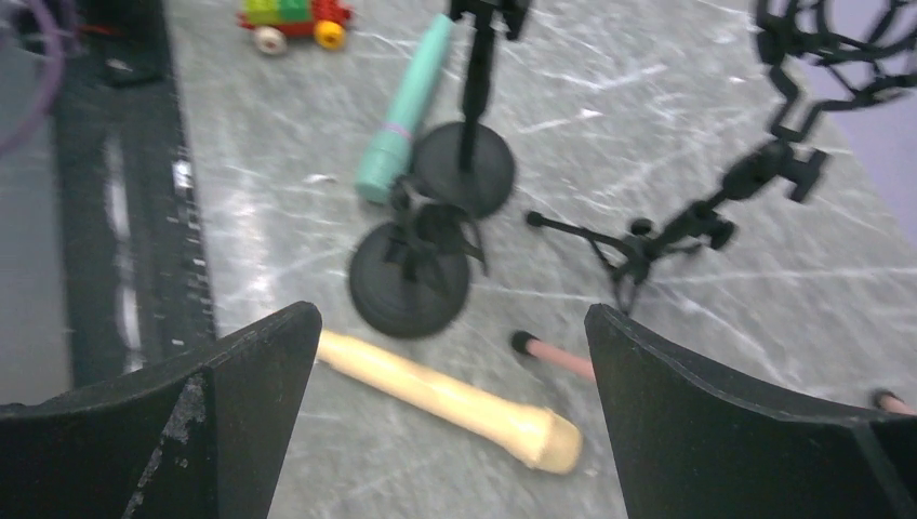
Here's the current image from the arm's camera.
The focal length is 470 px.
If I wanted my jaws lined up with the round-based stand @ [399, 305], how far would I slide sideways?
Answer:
5.5cm left
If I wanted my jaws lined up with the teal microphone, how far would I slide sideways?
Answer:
7.0cm left
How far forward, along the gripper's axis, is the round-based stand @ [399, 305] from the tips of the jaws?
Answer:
15.5cm
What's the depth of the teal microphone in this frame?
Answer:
43.7cm
